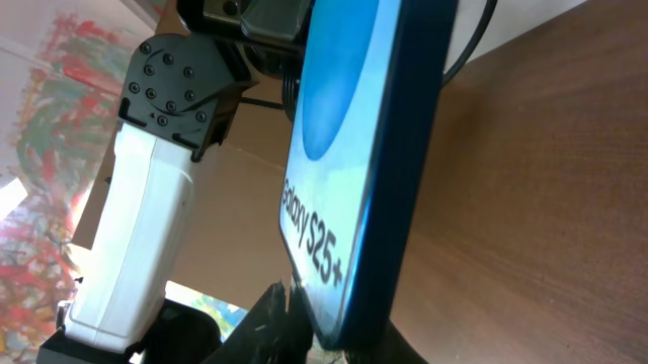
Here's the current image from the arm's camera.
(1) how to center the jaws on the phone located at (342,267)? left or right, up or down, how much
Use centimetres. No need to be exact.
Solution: It needs 0 cm to the right and 4 cm up.
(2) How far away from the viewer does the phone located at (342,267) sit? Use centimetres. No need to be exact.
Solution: 5 cm from the camera.
